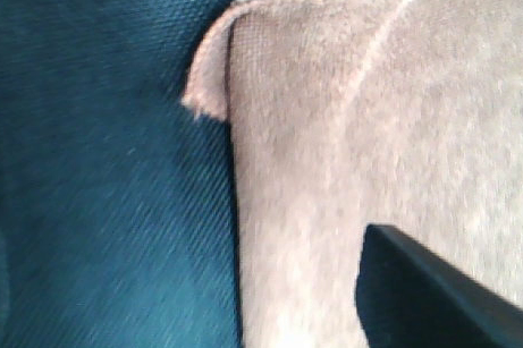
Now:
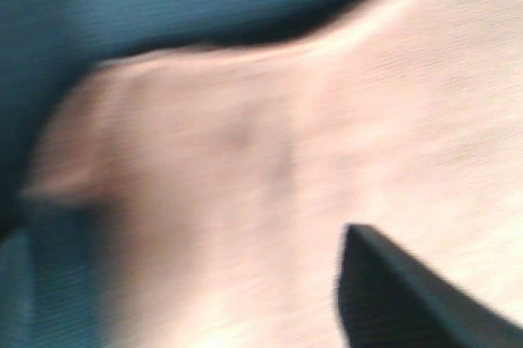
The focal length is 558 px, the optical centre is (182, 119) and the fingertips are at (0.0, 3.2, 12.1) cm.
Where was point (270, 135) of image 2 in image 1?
[354, 63]
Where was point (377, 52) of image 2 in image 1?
out of view
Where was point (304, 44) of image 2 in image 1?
out of view
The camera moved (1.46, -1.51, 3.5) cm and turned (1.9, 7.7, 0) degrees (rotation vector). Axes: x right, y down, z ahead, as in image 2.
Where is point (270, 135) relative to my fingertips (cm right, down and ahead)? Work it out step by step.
Match in image 1: (354, 63)
Lens distortion: small
Corrected for the turn = (354, 63) rotated by (-1.9, -7.7, 0) degrees = (274, 83)
Disparity in y = 83 - 135 = -52 px
Pixels from centre = 83 - 119 = -36 px
Depth = (focal length * move down - pixels from centre * move ahead) / disparity = (558 * (-1.51) - (-36) * 3.5) / (-52) = (-842.58 - (-126)) / (-52) = -716.58 / (-52) = 13.8 cm
Right of the camera = (x - centre x) * depth / focal length = (270 - 182) * 13.8 / 558 = 2.2 cm
Down from the camera = (y - centre y) * depth / focal length = (135 - 119) * 13.8 / 558 = 0.4 cm
From the fingertips = (right, down, depth) - fingertips = (2.2, 0.4, 13.8) - (0.0, 3.2, 12.1) = (2.2, -2.8, 1.7) cm
Between the fingers? no
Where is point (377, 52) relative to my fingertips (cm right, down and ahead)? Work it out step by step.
Match in image 1: out of view, so can't triangulate
Estimated depth ≈ 15.2 cm
Right of the camera = (x - centre x) * depth / focal length = (377 - 182) * 15.2 / 558 = 5.3 cm
Down from the camera = (y - centre y) * depth / focal length = (52 - 119) * 15.2 / 558 = -1.8 cm
From the fingertips = (right, down, depth) - fingertips = (5.3, -1.8, 15.2) - (0.0, 3.2, 12.1) = (5.3, -5.0, 3.1) cm
Between the fingers? no
